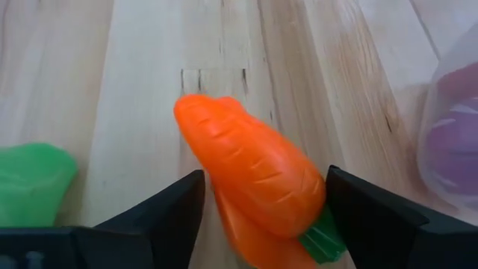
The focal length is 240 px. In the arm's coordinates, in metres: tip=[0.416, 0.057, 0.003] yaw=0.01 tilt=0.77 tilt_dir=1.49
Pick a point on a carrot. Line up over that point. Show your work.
Carrot: pixel (254, 179)
Going straight down, the gripper lands at: (263, 179)
Gap right in the picture ≈ -0.007 m
Gap up in the picture ≈ -0.006 m
Picture right, in the arm's axes = (cos(yaw), sin(yaw)) = (cos(0.01), sin(0.01)) = (1.000, 0.010)
Picture up, in the arm's axes = (-sin(yaw), cos(yaw)) = (-0.010, 1.000)
Move = gap right * picture right + gap up * picture up = -0.007 * (1.000, 0.010) + (-0.006) * (-0.010, 1.000) = (-0.007, -0.006) m
Target = tip + move = (0.416, 0.057) + (-0.007, -0.006) = (0.409, 0.051) m
Distance to move = sqrt((-0.007)^2 + (-0.006)^2) = 0.009 m
Lined up before moving (within 0.02 m)? 0.009 < 0.02, so yes
